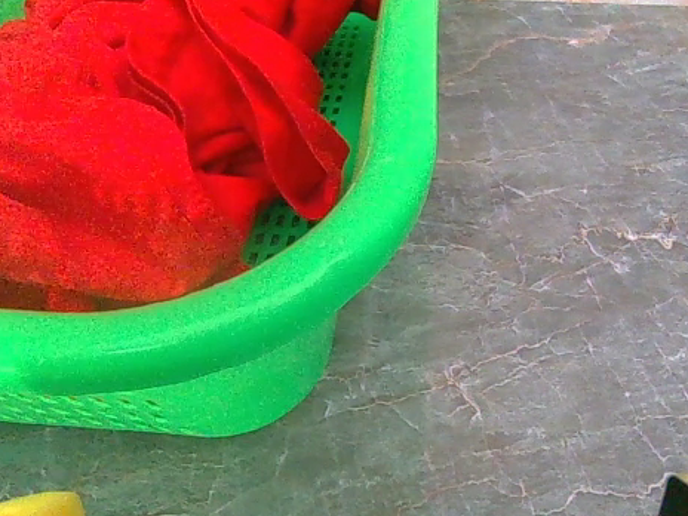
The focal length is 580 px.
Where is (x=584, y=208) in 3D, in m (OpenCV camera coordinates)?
(0.103, -0.021, 0.246)

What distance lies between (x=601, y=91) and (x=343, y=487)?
9.74 inches

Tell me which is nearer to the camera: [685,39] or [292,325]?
[292,325]

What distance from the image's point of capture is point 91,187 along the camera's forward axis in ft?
0.574

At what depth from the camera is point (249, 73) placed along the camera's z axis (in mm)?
216

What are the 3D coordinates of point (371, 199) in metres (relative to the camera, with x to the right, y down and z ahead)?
(0.005, -0.011, 0.115)

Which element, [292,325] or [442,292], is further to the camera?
[442,292]

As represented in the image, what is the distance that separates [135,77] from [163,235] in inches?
3.34

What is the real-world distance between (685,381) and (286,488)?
13.4 cm

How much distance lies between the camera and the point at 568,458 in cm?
17.1

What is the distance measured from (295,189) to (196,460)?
0.326 ft

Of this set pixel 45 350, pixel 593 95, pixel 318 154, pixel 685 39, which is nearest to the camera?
pixel 45 350

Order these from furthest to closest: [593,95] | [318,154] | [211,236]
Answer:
1. [593,95]
2. [318,154]
3. [211,236]

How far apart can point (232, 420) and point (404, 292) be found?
86mm

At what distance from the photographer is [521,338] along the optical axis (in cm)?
20.3

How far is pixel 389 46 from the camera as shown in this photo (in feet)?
0.518

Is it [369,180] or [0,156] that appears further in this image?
[0,156]

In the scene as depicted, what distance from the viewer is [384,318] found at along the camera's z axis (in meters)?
0.215

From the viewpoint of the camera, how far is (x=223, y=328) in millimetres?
97

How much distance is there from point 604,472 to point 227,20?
0.736ft

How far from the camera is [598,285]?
21.6 cm

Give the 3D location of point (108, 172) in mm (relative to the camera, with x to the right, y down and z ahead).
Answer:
(-69, -25, 176)

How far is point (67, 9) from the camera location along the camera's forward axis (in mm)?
269
